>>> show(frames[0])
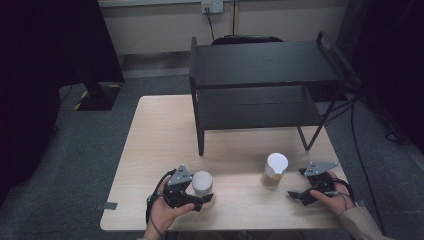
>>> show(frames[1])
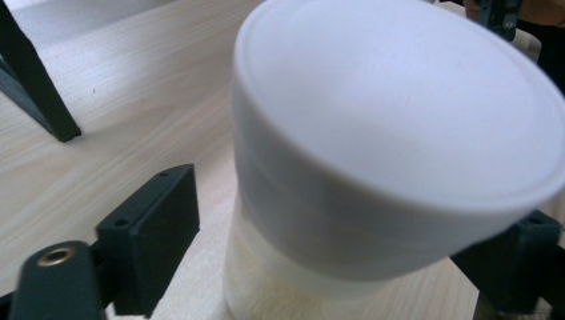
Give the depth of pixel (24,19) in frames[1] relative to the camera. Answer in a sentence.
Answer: From where the picture was taken, pixel (24,19) in frames[1] is about 0.242 metres away.
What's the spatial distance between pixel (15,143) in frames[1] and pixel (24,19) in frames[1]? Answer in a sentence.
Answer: Measured in 3D, the distance from pixel (15,143) in frames[1] to pixel (24,19) in frames[1] is 0.146 metres.
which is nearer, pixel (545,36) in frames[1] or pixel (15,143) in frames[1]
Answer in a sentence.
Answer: In the comparison between pixel (545,36) in frames[1] and pixel (15,143) in frames[1], the closer to the camera is pixel (15,143) in frames[1].
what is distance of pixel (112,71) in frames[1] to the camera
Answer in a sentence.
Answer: Pixel (112,71) in frames[1] has a depth from the camera of 0.216 metres.
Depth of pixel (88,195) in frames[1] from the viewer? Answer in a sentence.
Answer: Along the camera's viewing axis, pixel (88,195) in frames[1] is 0.153 metres out.
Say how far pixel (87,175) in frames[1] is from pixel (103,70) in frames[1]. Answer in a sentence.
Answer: As the crow flies, pixel (87,175) in frames[1] to pixel (103,70) in frames[1] is 0.098 metres.
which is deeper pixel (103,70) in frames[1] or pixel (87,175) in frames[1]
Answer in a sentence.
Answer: Given pixel (103,70) in frames[1] and pixel (87,175) in frames[1], the farther one from the lens is pixel (103,70) in frames[1].
